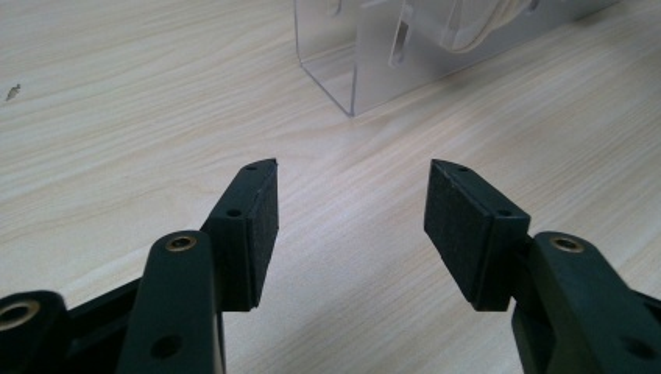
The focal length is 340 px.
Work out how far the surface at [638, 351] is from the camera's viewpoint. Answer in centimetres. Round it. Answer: 5 centimetres
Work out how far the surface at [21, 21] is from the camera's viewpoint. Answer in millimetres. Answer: 258 millimetres
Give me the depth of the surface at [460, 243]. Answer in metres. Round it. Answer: 0.09 metres
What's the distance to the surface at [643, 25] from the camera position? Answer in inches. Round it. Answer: 11 inches
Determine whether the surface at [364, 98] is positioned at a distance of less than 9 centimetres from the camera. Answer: No
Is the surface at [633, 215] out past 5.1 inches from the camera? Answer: Yes
